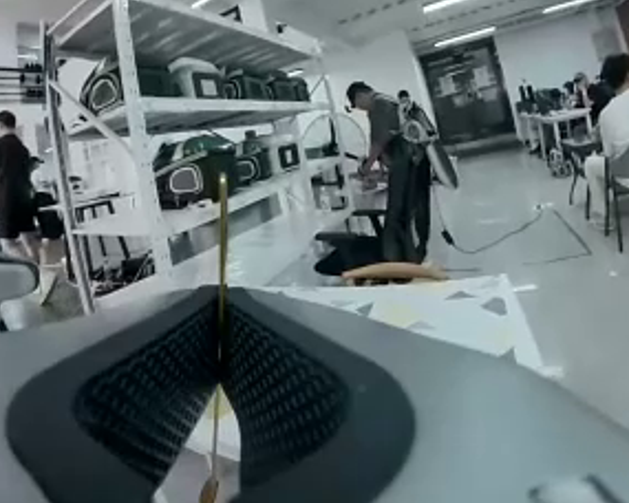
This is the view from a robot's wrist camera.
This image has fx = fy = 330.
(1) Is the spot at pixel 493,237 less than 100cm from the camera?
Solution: No
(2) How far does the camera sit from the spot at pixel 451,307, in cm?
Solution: 81.7cm
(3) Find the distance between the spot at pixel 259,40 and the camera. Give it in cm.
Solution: 159.0cm
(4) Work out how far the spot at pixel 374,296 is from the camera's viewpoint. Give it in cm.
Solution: 95.1cm
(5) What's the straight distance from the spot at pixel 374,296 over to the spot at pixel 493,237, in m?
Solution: 2.511m
